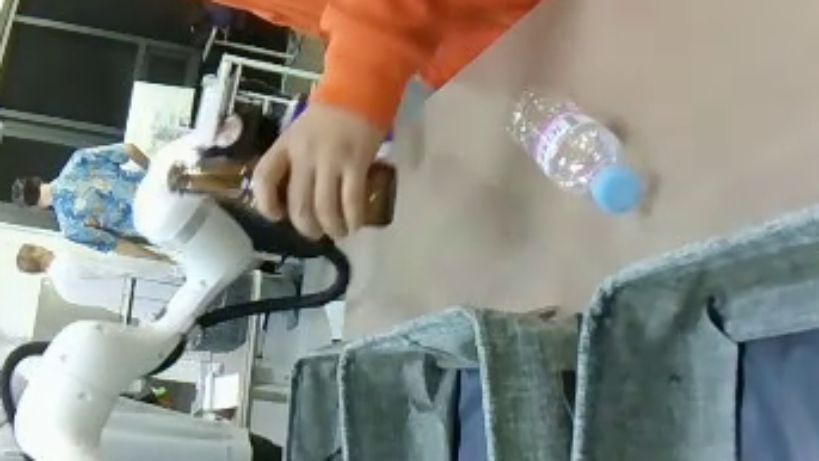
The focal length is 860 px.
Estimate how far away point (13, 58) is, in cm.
559.1
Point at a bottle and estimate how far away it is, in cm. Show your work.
Location: (571, 146)
Edge pixels: (556, 183), (598, 125)
Span in the image = √((598 - 556)² + (183 - 125)²) = 72 px
True span ≈ 5.1 cm
Distance from the camera = focal length × true span / span in the image = 860 × 5.1 / 72 = 60.9 cm
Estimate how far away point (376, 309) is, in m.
1.11
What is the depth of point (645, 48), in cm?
60.4
